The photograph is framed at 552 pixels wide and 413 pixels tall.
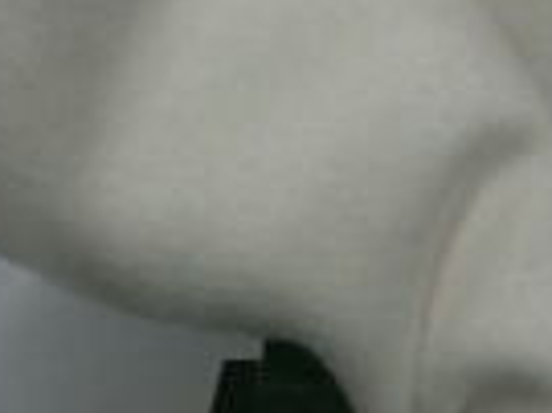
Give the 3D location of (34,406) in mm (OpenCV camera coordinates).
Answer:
(-40, 34, 151)

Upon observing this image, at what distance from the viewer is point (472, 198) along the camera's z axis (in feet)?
0.24

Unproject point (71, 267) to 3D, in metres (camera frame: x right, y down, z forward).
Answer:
(-0.017, 0.005, 0.077)

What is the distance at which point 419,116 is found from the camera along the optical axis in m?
0.07

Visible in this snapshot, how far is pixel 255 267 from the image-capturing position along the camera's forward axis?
71 millimetres

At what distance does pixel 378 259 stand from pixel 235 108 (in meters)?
0.02

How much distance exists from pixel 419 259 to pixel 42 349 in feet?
0.33

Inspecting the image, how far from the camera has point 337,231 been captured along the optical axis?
0.232 feet

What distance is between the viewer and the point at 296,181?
71 mm

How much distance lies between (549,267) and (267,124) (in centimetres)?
2.6

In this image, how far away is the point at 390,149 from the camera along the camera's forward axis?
71 millimetres

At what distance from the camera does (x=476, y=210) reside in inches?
2.90

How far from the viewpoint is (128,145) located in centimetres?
7.3

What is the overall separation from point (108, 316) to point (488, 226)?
10.0 centimetres
